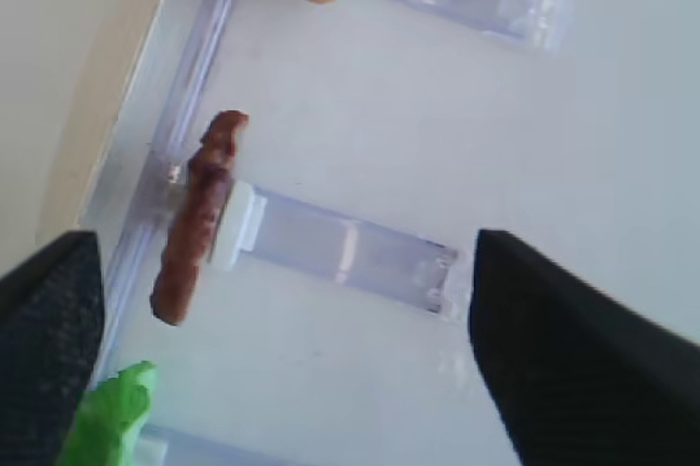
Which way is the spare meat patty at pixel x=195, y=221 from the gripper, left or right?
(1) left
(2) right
1
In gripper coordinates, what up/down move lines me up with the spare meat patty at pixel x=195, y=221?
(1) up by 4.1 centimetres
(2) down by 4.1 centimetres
2
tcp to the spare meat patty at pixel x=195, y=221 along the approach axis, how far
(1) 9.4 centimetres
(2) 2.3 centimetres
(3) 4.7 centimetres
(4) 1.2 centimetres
1
